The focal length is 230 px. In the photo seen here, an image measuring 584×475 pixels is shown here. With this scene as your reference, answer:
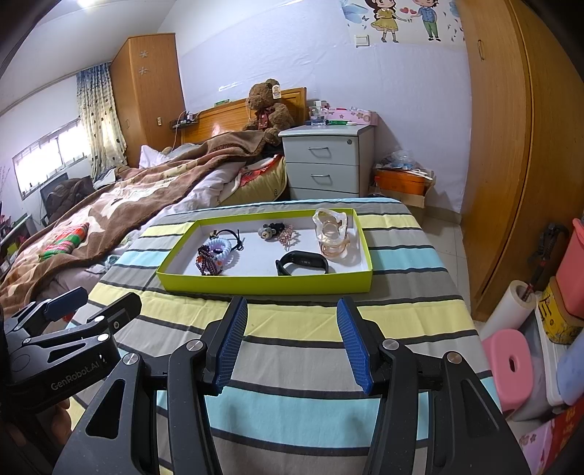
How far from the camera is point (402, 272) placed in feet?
0.85

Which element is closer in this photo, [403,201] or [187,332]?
[187,332]

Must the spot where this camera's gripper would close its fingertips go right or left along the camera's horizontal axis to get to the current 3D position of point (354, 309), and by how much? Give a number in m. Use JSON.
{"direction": "right", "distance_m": 0.029}

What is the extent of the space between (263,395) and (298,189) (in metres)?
1.10

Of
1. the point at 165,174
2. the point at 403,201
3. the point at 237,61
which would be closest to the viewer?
the point at 403,201

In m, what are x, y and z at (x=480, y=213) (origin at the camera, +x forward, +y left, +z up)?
(0.719, -0.839, 0.139)

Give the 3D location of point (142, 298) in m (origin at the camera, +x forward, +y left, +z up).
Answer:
(0.272, 0.217, -0.077)

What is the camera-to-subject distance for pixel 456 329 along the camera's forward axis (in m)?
0.18

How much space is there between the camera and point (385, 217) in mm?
375

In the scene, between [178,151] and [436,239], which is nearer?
[436,239]

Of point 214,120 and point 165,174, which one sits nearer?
point 165,174

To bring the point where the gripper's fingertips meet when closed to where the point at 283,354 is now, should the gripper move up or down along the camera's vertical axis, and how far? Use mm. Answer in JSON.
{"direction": "down", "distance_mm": 67}

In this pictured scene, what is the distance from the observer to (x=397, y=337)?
19.0 cm

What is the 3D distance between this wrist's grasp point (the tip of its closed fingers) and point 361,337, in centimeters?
5.5

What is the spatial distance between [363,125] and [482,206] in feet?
2.40

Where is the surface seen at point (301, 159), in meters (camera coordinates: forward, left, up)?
(1.061, -0.055, 0.425)

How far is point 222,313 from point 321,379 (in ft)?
0.44

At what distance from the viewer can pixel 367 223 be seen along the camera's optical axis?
367 mm

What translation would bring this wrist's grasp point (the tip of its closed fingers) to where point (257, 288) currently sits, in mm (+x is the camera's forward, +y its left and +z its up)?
(124, 39, -12)

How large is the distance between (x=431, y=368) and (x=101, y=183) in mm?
2802

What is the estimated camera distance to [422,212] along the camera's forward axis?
42.55 inches

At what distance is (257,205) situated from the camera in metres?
0.47

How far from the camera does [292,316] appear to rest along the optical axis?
231 mm

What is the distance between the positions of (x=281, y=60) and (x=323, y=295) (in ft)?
5.55

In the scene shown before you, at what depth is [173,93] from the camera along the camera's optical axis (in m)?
1.72

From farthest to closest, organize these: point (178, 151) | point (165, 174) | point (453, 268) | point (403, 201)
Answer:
point (178, 151) > point (165, 174) > point (403, 201) > point (453, 268)

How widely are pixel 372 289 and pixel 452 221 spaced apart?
1.38m
